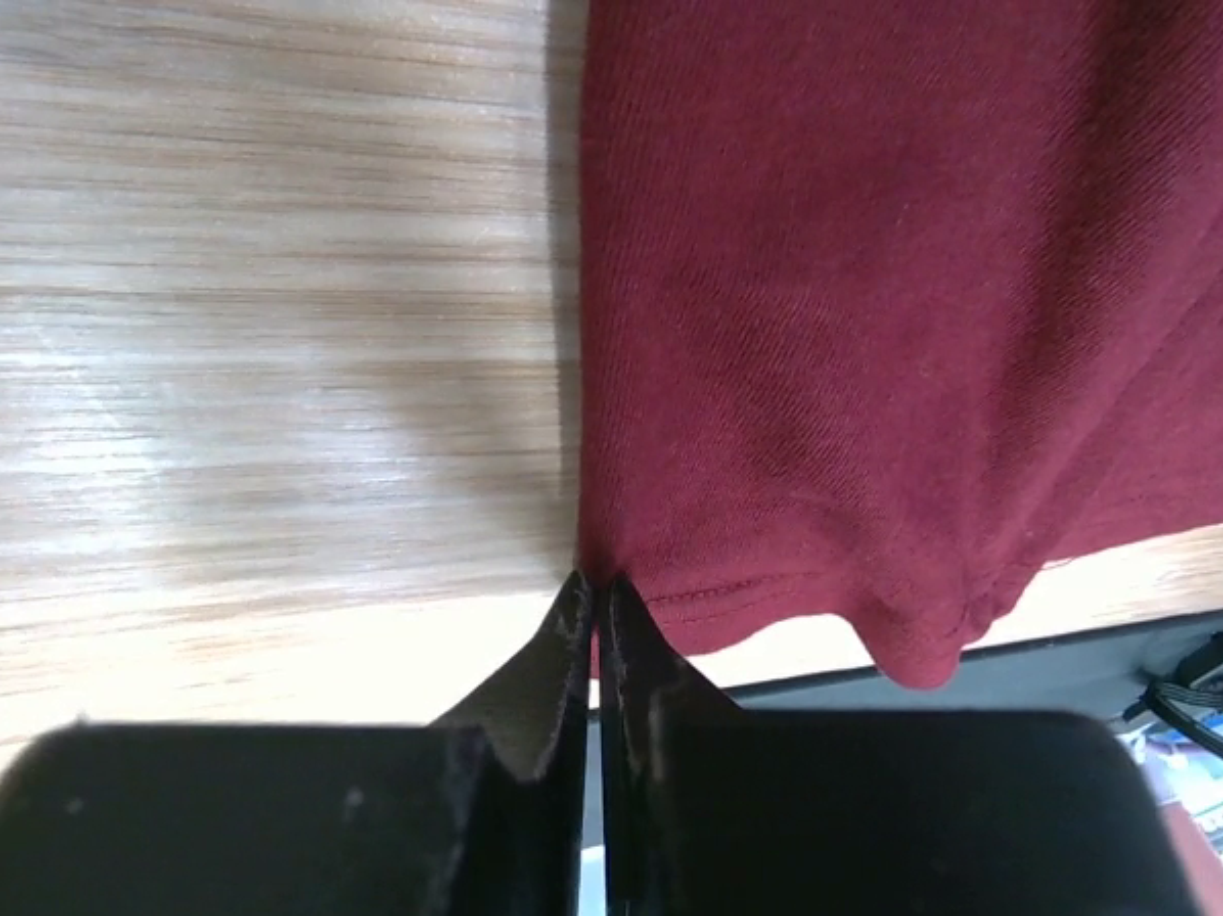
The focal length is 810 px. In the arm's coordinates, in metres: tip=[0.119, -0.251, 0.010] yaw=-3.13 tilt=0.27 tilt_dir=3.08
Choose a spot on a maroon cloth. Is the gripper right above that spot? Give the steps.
Maroon cloth: pixel (927, 260)
Spot straight below the gripper: (596, 585)
Gap right in the image: about 0.045 m
Gap up in the image: about 0.065 m
Image right, in the arm's axes = (cos(yaw), sin(yaw)) = (cos(-3.13), sin(-3.13)) = (-1.000, -0.012)
Image up, in the arm's axes = (-sin(yaw), cos(yaw)) = (0.012, -1.000)
Move = gap right * image right + gap up * image up = 0.045 * (-1.000, -0.012) + 0.065 * (0.012, -1.000) = (-0.044, -0.066) m
Target = tip + move = (0.119, -0.251) + (-0.044, -0.066) = (0.075, -0.317) m
Length of the move = sqrt((-0.044)^2 + (-0.066)^2) = 0.079 m
Lined up (within 0.02 m)? 0.079 >= 0.02, so no
